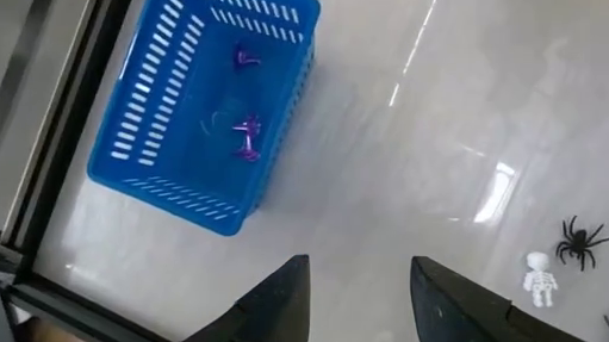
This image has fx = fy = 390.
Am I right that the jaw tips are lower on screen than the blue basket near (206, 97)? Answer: yes
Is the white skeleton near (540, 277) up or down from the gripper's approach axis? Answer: down
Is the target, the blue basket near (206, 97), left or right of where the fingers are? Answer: left
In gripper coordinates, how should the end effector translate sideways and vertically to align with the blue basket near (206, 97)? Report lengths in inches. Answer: 4.0 in to the left, 1.3 in up
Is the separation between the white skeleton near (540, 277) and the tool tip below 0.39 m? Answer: yes
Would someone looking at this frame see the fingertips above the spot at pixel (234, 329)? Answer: yes
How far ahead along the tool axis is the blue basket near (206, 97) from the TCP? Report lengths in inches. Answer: 8.2 in
